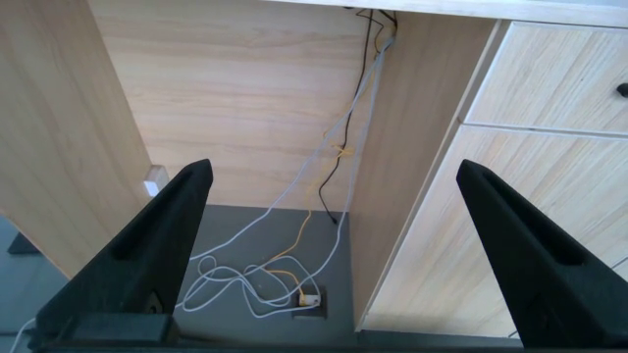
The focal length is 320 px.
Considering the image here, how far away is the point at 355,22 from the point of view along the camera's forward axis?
0.79m

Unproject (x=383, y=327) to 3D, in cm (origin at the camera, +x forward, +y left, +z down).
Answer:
(93.1, -19.5, 39.6)

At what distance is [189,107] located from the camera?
98.2 centimetres

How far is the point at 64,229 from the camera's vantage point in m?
0.77

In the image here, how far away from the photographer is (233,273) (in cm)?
112.0

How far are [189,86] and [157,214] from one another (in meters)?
0.94

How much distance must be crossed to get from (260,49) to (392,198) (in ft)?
1.66

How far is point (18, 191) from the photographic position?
65.1 centimetres

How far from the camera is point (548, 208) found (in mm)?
495

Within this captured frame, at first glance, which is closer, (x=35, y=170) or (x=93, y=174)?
(x=35, y=170)

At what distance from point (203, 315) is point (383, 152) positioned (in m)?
0.74

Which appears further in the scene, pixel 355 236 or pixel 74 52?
pixel 355 236

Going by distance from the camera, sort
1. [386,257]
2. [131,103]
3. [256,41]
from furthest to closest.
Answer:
[131,103] > [256,41] > [386,257]

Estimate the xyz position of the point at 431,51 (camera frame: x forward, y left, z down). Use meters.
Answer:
(0.532, -0.190, -0.219)

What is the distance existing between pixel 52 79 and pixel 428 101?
76.4cm

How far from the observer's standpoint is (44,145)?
2.276 ft

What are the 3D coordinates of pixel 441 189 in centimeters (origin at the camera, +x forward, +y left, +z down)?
(49.9, -19.2, 0.5)

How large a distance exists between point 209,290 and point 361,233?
1.736 feet

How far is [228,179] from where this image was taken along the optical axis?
3.940 ft

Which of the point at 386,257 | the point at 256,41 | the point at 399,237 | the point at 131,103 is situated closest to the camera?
the point at 399,237

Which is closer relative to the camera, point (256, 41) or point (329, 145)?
point (256, 41)

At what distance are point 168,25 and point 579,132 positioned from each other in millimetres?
865

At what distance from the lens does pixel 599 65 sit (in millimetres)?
328
